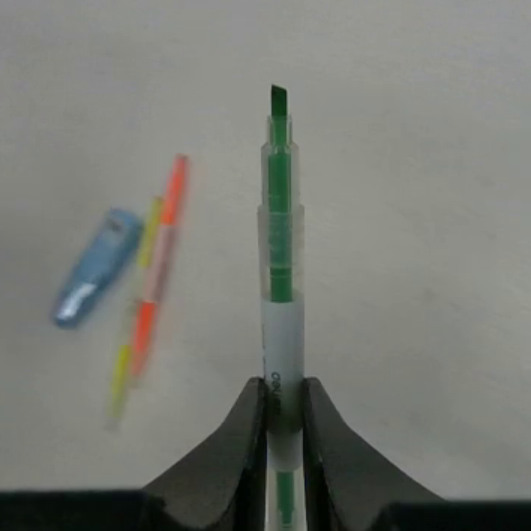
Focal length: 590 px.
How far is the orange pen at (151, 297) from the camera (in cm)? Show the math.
Actual size ≈ 13.6 cm
Edges: (133, 375), (185, 156)
Apparent size = √((185 - 133)² + (375 - 156)²) = 225 px
Depth = focal length × actual size / apparent size = 590 × 13.6 / 225 = 35.7 cm
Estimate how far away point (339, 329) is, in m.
0.312
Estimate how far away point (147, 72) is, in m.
0.379
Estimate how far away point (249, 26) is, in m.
0.356
